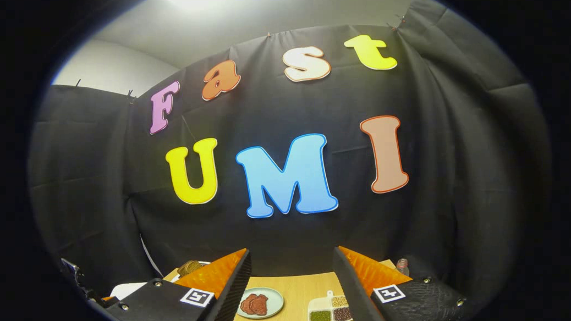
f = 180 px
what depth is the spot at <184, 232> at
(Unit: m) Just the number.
0.669

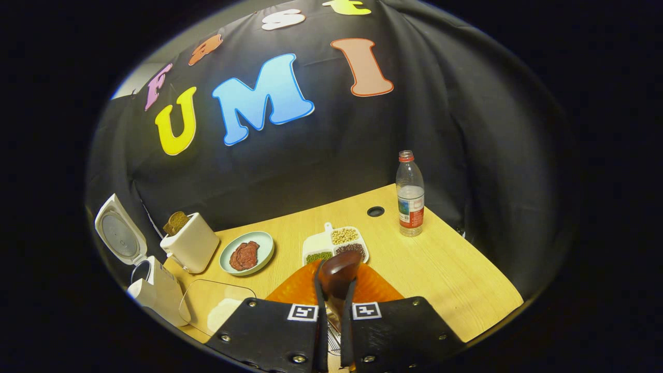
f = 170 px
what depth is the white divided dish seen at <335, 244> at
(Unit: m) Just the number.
0.397

